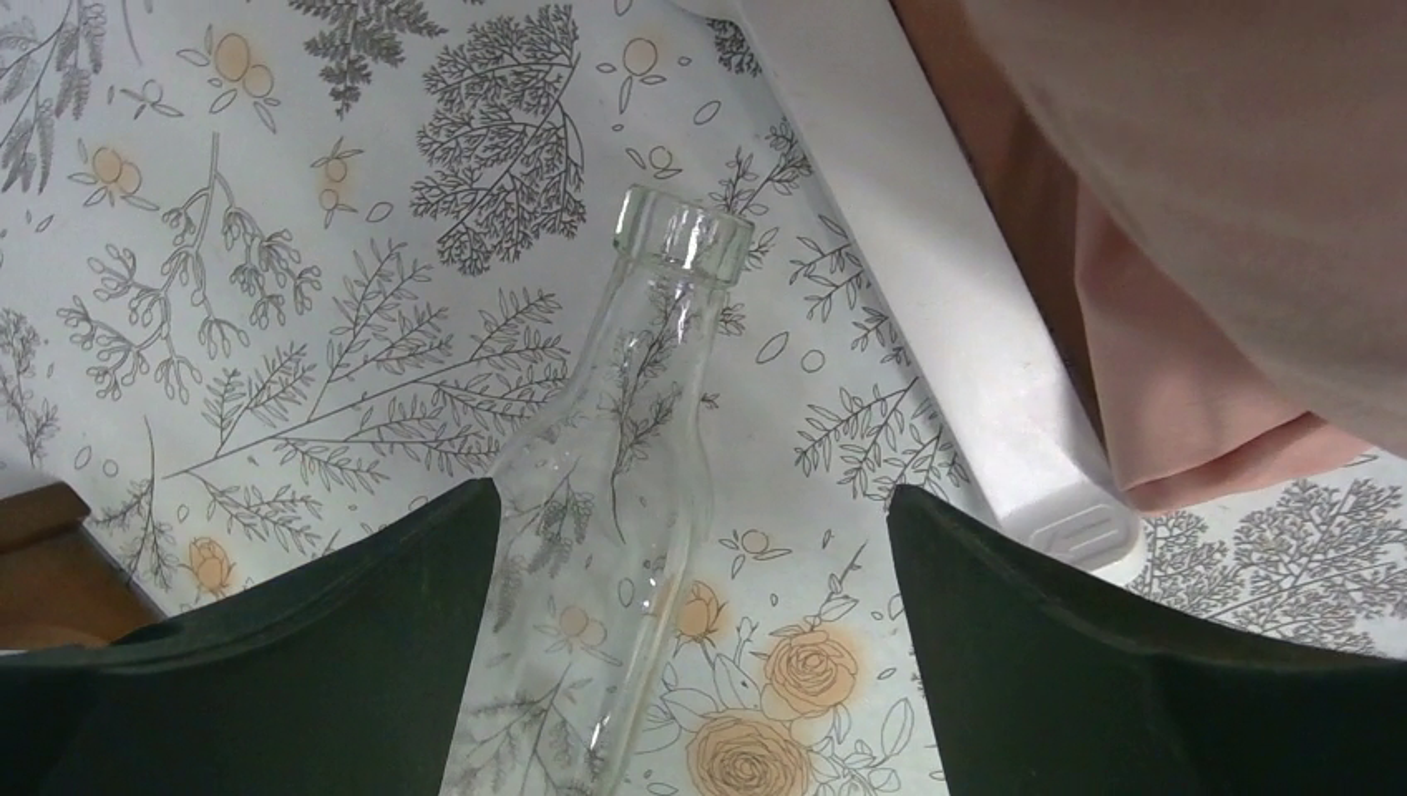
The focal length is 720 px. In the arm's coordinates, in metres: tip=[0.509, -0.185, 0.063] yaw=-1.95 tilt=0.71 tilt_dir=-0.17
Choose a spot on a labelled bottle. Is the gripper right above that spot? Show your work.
Labelled bottle: at (603, 481)
Where the gripper would land: (733, 438)
Offset right in the image ≈ -0.039 m
Offset up in the image ≈ -0.015 m
Image right, in the arm's axes = (cos(yaw), sin(yaw)) = (cos(-1.95), sin(-1.95)) = (-0.370, -0.929)
Image up, in the arm's axes = (-sin(yaw), cos(yaw)) = (0.929, -0.370)
Move = offset right × image right + offset up × image up = -0.039 × (-0.370, -0.929) + (-0.015) × (0.929, -0.370) = (0.000, 0.042) m
Goal = tip + move = (0.509, -0.185) + (0.000, 0.042) = (0.509, -0.143) m
Length of the move = √(0.000² + 0.042²) = 0.042 m
Lined up (within 0.02 m)? 0.042 ≥ 0.02, so no
